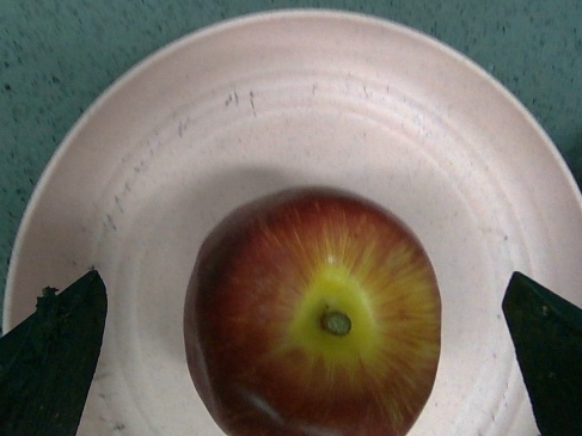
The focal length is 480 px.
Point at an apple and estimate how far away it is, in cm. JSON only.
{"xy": [312, 305], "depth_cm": 12.0}
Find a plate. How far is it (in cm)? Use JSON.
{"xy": [262, 104], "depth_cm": 19.6}
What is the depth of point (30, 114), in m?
0.188
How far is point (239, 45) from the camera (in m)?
0.182
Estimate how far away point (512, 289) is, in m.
0.099
